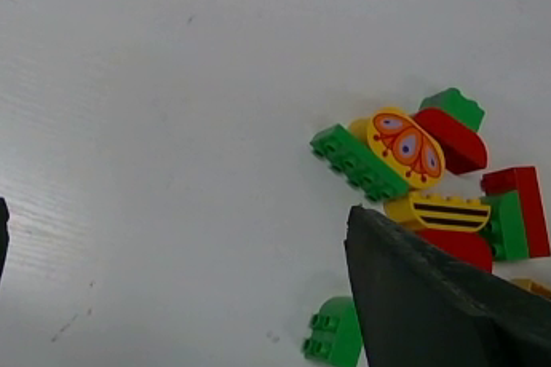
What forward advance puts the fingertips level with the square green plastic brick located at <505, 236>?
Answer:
around 139 mm
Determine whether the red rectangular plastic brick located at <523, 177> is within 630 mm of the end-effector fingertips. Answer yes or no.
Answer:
yes
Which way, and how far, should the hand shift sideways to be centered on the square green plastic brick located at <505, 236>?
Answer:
210 mm to the right
